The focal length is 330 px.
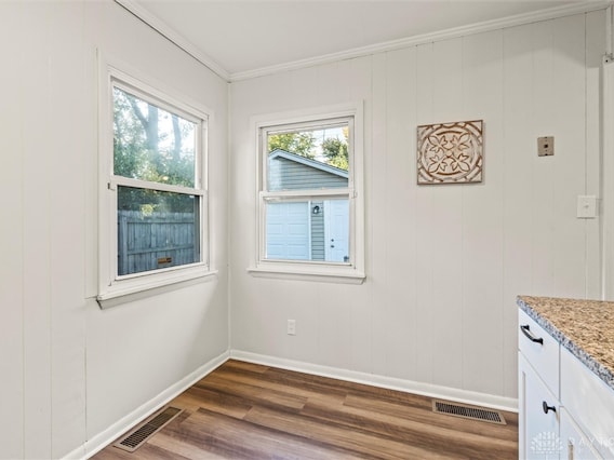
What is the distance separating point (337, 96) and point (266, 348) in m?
2.17

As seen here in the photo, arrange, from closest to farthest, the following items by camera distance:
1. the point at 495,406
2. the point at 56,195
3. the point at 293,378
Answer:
the point at 56,195
the point at 495,406
the point at 293,378

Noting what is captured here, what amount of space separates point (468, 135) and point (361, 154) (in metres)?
0.73

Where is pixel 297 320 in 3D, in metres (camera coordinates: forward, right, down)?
(2.73, -0.08, 0.75)

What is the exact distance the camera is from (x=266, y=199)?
2.86m

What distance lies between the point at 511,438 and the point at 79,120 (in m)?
2.90

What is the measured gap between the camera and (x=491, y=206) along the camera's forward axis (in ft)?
7.23

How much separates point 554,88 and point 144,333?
3008mm

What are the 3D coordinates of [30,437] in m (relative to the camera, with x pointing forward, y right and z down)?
(1.47, -1.25, 0.94)

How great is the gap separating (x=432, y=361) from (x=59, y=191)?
8.21 ft

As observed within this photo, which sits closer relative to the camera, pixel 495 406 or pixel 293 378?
pixel 495 406

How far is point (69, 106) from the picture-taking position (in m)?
1.64

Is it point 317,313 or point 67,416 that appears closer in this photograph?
point 67,416

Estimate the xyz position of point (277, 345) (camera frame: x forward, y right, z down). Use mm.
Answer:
(2799, -254, 981)

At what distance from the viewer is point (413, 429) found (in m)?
1.94

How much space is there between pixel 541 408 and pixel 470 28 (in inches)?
88.5

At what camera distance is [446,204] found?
2.30 metres

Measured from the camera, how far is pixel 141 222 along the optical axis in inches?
82.7

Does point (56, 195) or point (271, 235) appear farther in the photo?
point (271, 235)

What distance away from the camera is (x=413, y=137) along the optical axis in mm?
2368

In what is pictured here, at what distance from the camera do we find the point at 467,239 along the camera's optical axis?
226 cm

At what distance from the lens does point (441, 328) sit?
7.64 ft

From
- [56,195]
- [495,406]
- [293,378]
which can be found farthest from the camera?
[293,378]
